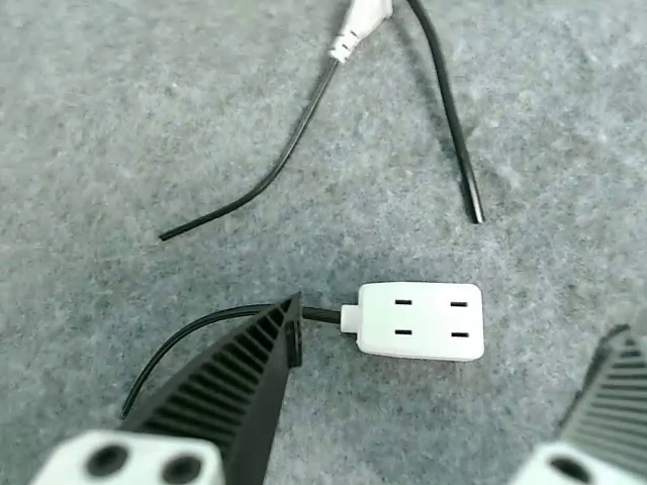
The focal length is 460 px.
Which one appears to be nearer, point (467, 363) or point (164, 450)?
point (164, 450)

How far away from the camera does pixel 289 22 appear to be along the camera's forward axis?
0.784 ft

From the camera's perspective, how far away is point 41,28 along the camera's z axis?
265 mm

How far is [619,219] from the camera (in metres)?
0.190

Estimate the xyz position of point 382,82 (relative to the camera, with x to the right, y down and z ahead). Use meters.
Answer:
(0.029, -0.078, 0.224)

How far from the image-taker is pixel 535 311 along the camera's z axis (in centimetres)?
19.2

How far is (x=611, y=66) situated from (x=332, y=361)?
0.596 ft

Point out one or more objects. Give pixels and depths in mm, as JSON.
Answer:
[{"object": "white socket block", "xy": [420, 319], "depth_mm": 181}]

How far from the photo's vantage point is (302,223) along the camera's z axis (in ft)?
0.710

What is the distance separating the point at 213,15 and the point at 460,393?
0.226 m

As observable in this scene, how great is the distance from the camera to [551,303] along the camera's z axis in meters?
0.191

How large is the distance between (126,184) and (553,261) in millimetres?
207

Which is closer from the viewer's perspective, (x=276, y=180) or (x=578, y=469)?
(x=578, y=469)

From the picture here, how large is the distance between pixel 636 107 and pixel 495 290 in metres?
0.101

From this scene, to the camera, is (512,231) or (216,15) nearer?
(512,231)

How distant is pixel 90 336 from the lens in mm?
225

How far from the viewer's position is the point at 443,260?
0.202m

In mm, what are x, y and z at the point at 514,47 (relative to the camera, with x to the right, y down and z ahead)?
(89, -91, 215)
